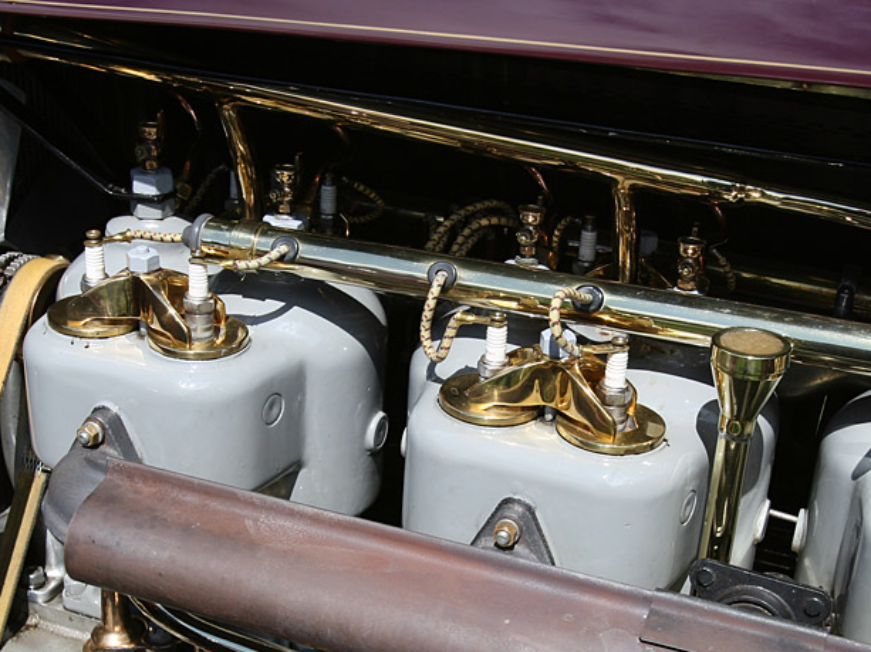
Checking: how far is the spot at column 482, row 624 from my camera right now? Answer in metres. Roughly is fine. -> 1.25
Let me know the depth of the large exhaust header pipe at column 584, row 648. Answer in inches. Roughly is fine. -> 49
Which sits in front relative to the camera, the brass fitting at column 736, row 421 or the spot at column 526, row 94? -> brass fitting at column 736, row 421
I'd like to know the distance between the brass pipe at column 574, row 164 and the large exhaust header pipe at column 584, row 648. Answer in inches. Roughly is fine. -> 17
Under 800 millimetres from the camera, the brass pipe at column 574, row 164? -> No.
